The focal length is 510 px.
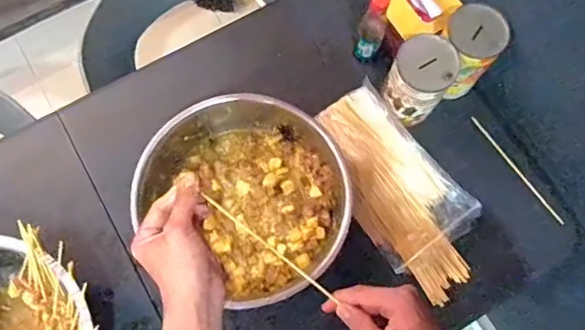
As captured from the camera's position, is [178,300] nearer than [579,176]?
Yes

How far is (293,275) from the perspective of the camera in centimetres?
69.6

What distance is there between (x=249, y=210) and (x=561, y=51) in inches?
18.99

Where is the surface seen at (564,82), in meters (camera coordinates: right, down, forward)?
(0.379, -0.115, 0.706)

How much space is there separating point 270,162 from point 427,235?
251mm

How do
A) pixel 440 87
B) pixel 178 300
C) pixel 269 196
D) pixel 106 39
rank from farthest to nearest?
pixel 106 39 > pixel 269 196 > pixel 440 87 > pixel 178 300

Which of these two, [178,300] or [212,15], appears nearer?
[178,300]

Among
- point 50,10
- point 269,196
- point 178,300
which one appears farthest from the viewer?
point 50,10

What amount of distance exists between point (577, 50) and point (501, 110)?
0.517 ft

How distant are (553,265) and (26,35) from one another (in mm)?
1535

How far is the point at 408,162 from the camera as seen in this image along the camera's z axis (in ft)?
2.48

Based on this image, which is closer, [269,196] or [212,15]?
[269,196]

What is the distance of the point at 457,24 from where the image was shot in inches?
28.56

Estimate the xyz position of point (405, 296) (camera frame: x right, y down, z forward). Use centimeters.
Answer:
(10.0, 11.7, 44.9)

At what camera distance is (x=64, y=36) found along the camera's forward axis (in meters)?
1.59

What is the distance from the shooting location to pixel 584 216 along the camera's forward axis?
0.75 meters

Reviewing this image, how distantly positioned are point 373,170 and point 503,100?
9.41 inches

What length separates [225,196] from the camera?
0.74 m

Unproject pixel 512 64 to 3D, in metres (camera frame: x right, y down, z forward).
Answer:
(0.332, -0.152, 0.765)

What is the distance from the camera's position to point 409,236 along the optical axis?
735mm

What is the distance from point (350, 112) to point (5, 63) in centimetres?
123.4

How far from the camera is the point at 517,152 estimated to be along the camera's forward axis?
799 mm

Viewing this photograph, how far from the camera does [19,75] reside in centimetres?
155.6
